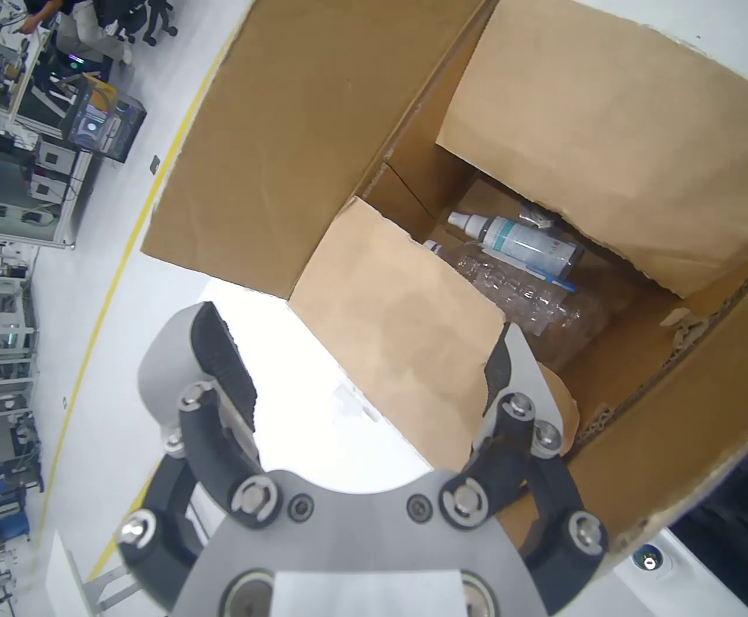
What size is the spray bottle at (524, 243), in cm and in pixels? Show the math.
Physical size ≈ 14.0 cm
Edges: (450, 214), (574, 263)
Size in the image = √((574 - 450)² + (263 - 214)²) = 133 px
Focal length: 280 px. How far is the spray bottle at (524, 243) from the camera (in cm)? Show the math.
Depth = focal length · physical size / size in the image = 280 · 14.0 / 133 = 29.5 cm
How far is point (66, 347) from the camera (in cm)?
257.8
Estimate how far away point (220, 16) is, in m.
1.601
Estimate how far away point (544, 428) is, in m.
0.080
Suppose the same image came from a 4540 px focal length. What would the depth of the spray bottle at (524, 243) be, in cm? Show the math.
Depth = focal length · physical size / size in the image = 4540 · 14.0 / 133 = 477.9 cm
